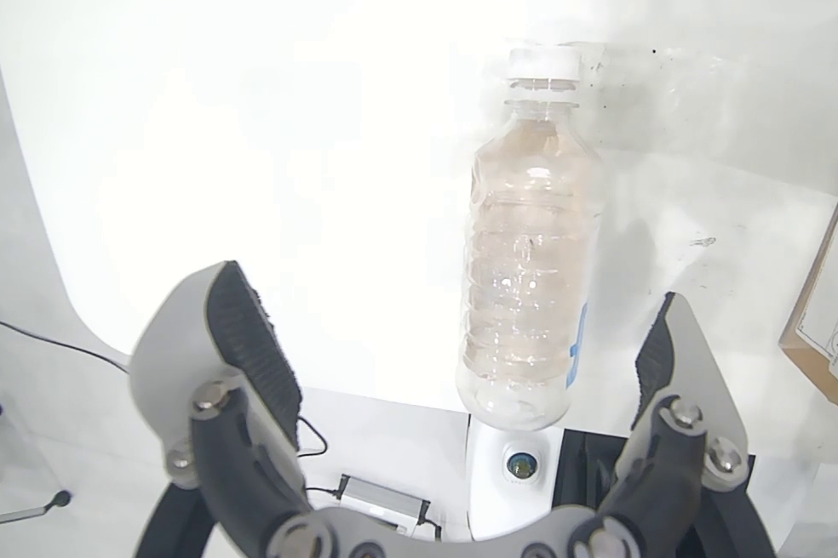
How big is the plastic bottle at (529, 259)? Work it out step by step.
True size ≈ 17.7 cm
Opposite edges: (510, 429), (554, 47)
Apparent size = √((554 − 510)² + (429 − 47)²) = 385 px
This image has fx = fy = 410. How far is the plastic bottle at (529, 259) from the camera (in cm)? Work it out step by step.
Distance from the camera = focal length × true size / apparent size = 410 × 17.7 / 385 = 18.8 cm
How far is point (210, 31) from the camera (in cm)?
20.6
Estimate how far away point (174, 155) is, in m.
0.238
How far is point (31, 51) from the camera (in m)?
0.218
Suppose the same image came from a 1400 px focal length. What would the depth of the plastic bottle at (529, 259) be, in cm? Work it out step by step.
Distance from the camera = focal length × true size / apparent size = 1400 × 17.7 / 385 = 64.4 cm
